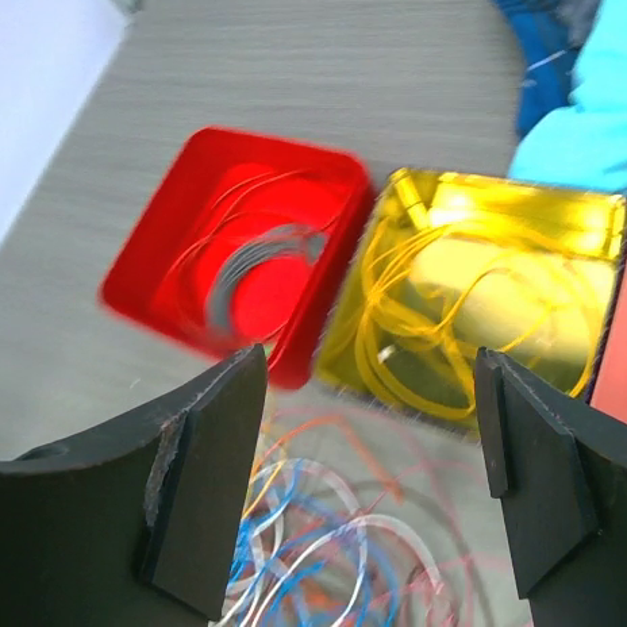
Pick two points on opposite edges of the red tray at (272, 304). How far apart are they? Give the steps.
True size ≈ 18.6 cm
Edges: (197, 349), (285, 139)
Size in the image = √((285 - 197)² + (349 - 139)²) = 228 px
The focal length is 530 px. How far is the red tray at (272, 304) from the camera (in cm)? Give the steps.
Depth = focal length · true size / size in the image = 530 · 18.6 / 228 = 43.2 cm
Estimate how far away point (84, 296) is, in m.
0.515
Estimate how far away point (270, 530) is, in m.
0.369
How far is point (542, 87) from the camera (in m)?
0.396
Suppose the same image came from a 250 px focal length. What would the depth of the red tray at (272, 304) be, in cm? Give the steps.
Depth = focal length · true size / size in the image = 250 · 18.6 / 228 = 20.4 cm
